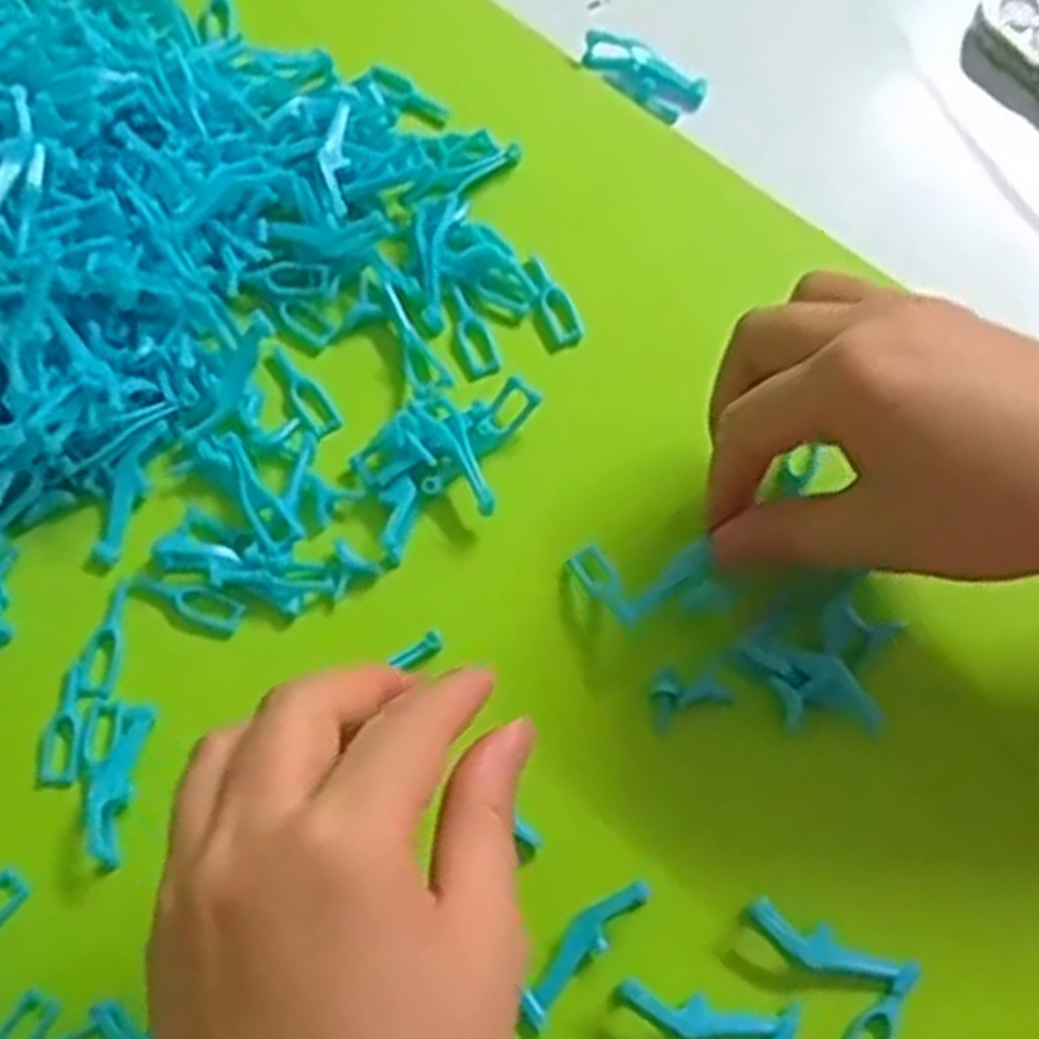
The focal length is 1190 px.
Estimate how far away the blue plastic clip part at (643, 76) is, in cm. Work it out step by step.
Edge pixels: (584, 40), (698, 111)
Real span: about 5.2 cm
Span in pixels = sqrt((698 - 584)^2 + (111 - 40)^2) = 134 px
Depth = focal length * real span / span in pixels = 1190 * 5.2 / 134 = 46.2 cm
